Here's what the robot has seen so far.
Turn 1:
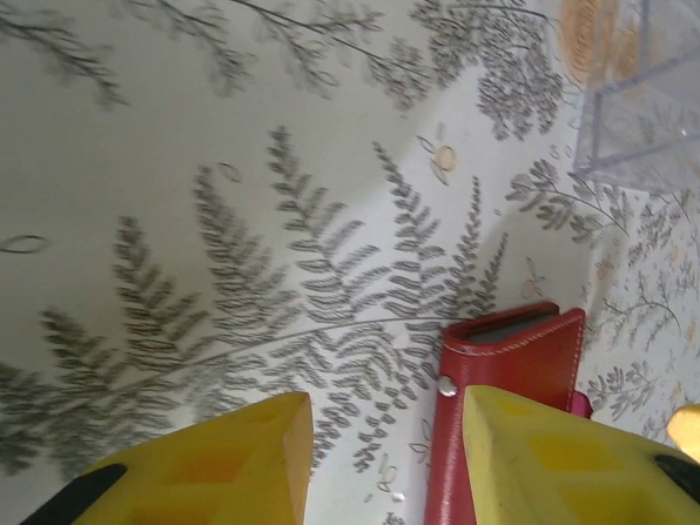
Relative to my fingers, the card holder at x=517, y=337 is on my right.
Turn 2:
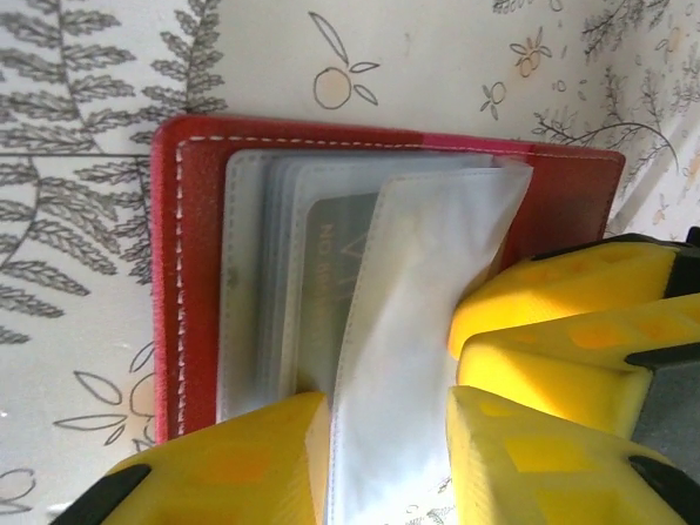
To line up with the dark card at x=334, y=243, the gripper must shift left.
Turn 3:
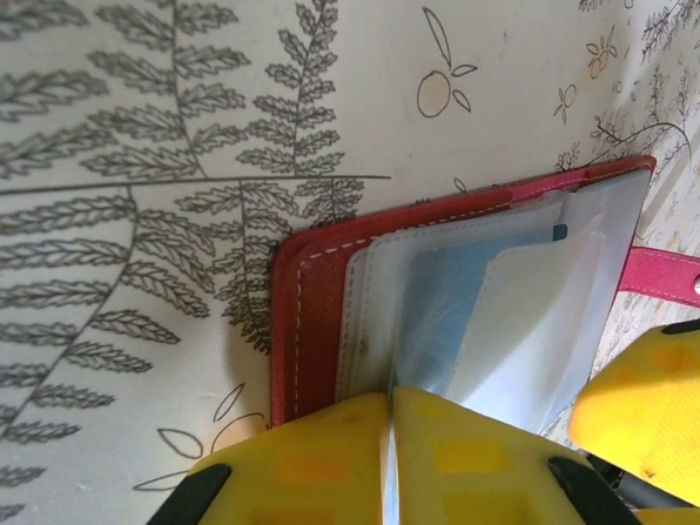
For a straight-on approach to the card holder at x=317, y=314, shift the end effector 0.5 inches left and 1.1 inches up.
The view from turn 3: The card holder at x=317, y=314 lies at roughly 2.9 inches from the camera.
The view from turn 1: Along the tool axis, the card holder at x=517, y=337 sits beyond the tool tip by 2.1 inches.
